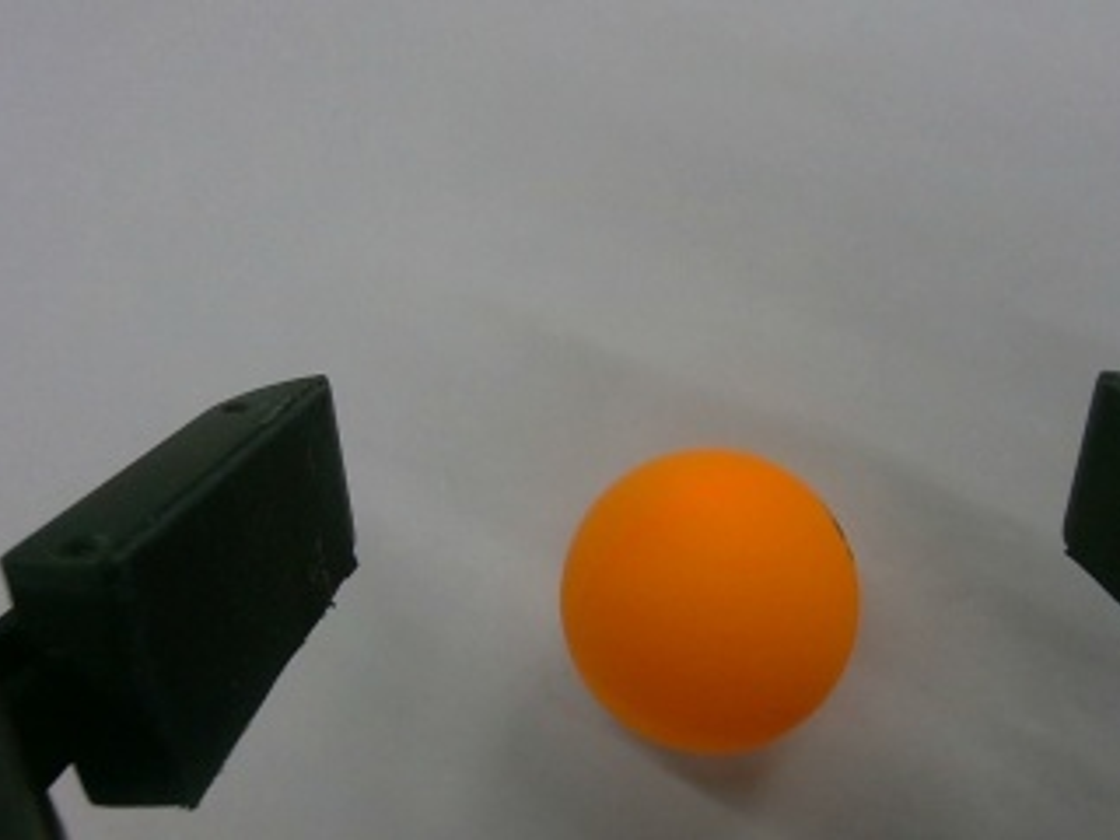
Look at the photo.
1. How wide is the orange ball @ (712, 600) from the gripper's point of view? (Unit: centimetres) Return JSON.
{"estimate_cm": 3.9}
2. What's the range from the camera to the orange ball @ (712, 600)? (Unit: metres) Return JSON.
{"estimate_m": 0.094}
